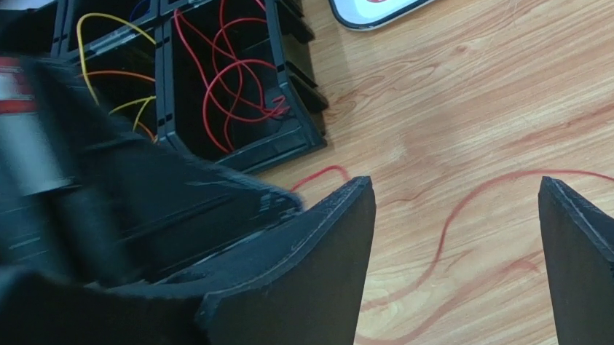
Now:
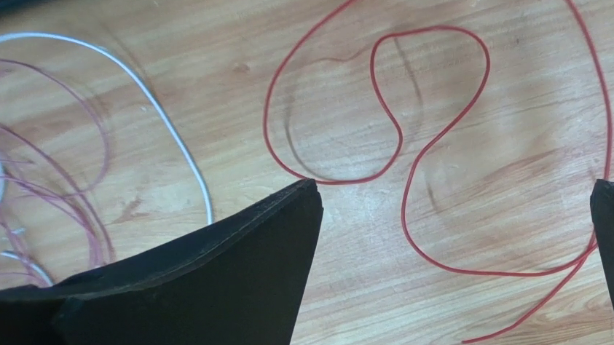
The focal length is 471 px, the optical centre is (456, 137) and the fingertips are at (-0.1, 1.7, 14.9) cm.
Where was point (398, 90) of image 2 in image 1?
[441, 216]
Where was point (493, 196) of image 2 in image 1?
[509, 283]
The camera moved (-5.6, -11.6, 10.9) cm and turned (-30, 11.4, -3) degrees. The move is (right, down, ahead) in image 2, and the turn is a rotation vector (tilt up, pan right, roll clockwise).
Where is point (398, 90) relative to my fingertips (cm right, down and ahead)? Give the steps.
Same point in image 1: (441, 216)
Lens distortion: small
With the camera's turn undone = (441, 216) rotated by (30, -11.4, 3) degrees = (342, -45)
Parallax in y = -45 - 90 = -135 px
Pixels from centre = -45 - 137 = -182 px
Depth = (focal length * move down - pixels from centre * move ahead) / parallax = (471 * (-11.6) - (-182) * 10.9) / (-135) = (-5463.6 - (-1983.8)) / (-135) = -3479.8 / (-135) = 25.8 cm
Right of the camera = (x - centre x) * depth / focal length = (398 - 456) * 25.8 / 471 = -3.2 cm
Down from the camera = (y - centre y) * depth / focal length = (90 - 137) * 25.8 / 471 = -2.6 cm
Offset = (right, down, depth) - fingertips = (-3.2, -2.6, 25.8) - (-0.1, 1.7, 14.9) = (-3.1, -4.3, 10.9) cm
Between the fingers? no
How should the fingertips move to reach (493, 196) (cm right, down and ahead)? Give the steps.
Same point in image 1: (509, 283)
Lens distortion: small
With the camera's turn undone = (509, 283) rotated by (30, -11.4, 3) degrees = (412, 29)
Parallax in y = 29 - 196 = -167 px
Pixels from centre = 29 - 137 = -108 px
Depth = (focal length * move down - pixels from centre * move ahead) / parallax = (471 * (-11.6) - (-108) * 10.9) / (-167) = (-5463.6 - (-1177.2)) / (-167) = -4286.4 / (-167) = 25.7 cm
Right of the camera = (x - centre x) * depth / focal length = (493 - 456) * 25.7 / 471 = 2.0 cm
Down from the camera = (y - centre y) * depth / focal length = (196 - 137) * 25.7 / 471 = 3.2 cm
Offset = (right, down, depth) - fingertips = (2.0, 3.2, 25.7) - (-0.1, 1.7, 14.9) = (2.1, 1.5, 10.8) cm
Between the fingers? no
